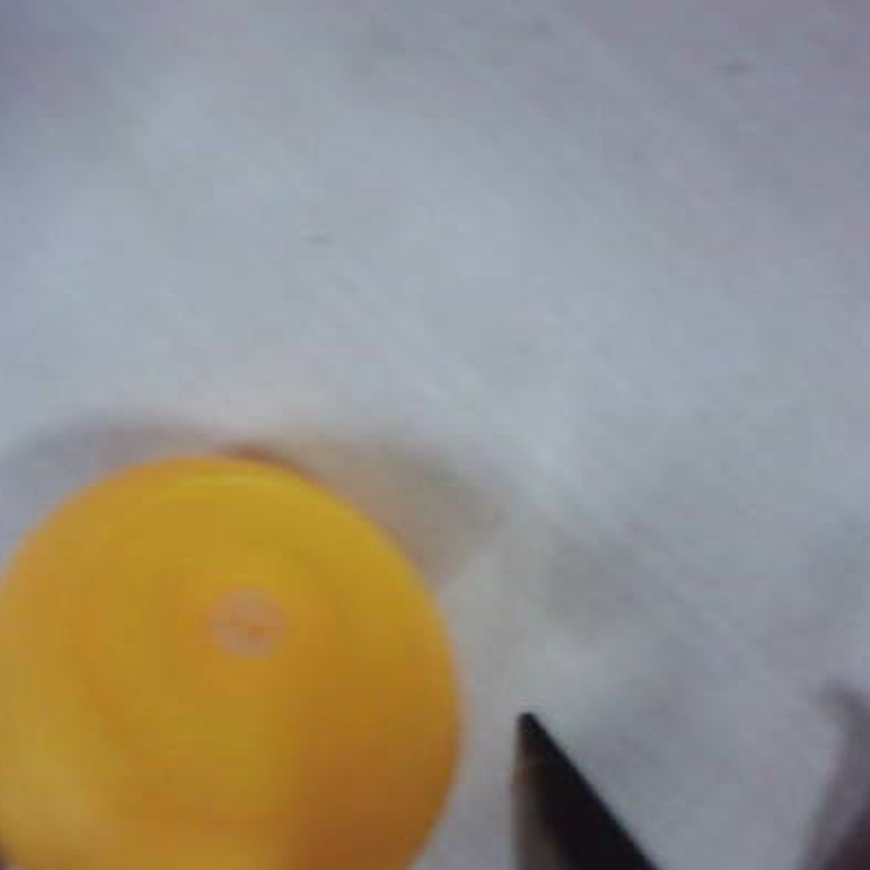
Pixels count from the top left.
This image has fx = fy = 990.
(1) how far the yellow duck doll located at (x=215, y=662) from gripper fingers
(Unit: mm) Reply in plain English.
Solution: From the fingertips, the distance to the yellow duck doll located at (x=215, y=662) comes to 12 mm.
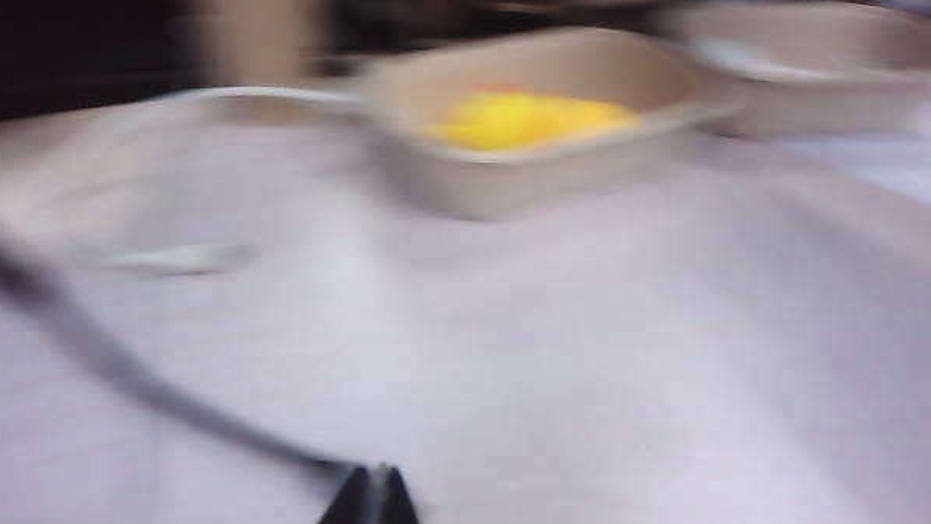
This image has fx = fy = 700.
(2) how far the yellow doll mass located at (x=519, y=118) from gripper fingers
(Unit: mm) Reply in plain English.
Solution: From the fingertips, the distance to the yellow doll mass located at (x=519, y=118) comes to 289 mm.
